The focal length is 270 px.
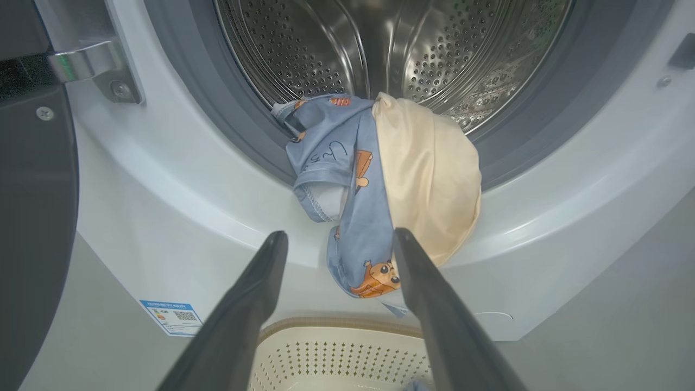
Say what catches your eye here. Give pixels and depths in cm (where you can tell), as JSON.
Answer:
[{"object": "hanging clothes", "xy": [341, 234], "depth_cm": 23.3}, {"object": "washing machine door", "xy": [32, 190]}, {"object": "basket", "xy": [336, 353], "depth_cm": 36.7}, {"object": "blue label", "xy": [171, 317], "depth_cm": 35.7}]

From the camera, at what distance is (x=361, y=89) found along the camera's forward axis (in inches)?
19.31

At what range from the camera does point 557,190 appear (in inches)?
9.96

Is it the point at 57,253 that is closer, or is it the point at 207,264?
the point at 57,253

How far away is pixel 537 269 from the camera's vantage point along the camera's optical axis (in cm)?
31.0

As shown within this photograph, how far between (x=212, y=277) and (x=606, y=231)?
424 mm

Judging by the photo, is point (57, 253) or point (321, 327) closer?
point (57, 253)

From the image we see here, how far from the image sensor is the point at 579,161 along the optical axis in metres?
0.23

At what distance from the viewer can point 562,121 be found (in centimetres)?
20.8

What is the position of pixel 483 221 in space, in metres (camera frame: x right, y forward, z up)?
(0.142, 0.281, -0.034)

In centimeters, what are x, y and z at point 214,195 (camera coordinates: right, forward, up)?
(-12.0, 24.0, -0.6)

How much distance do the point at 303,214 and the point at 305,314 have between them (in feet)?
0.55

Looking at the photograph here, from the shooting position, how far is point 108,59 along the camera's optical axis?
154 mm

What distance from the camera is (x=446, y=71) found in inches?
18.48

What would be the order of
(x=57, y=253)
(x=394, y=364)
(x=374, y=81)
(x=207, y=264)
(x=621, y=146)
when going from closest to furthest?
(x=57, y=253)
(x=621, y=146)
(x=207, y=264)
(x=394, y=364)
(x=374, y=81)

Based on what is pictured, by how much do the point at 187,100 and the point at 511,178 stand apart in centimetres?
27.7

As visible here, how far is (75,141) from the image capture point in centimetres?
15.5

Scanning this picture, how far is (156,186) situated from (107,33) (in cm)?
11.6
